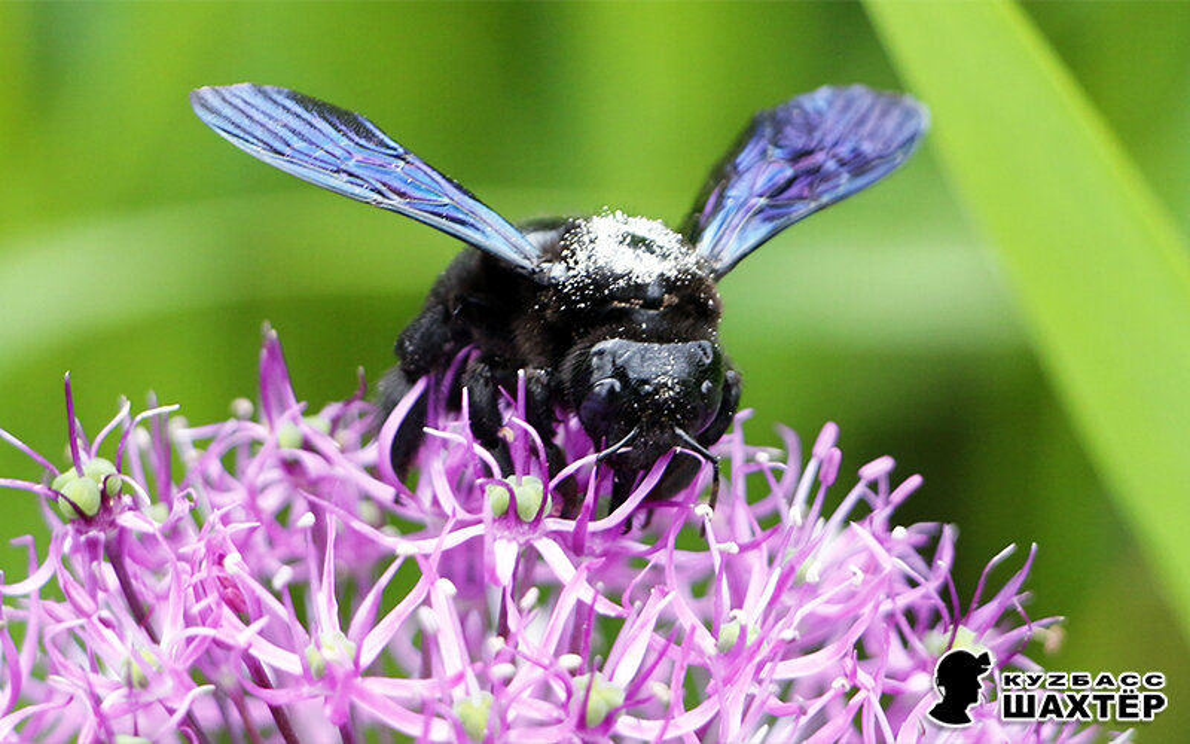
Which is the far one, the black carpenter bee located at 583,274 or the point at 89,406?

That's the point at 89,406.

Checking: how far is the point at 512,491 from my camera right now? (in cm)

I'd say 9.9 centimetres.

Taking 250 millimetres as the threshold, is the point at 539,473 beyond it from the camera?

no

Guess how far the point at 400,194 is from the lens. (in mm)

The depth is 103 millimetres.

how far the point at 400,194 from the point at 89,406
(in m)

roughly 0.046 metres

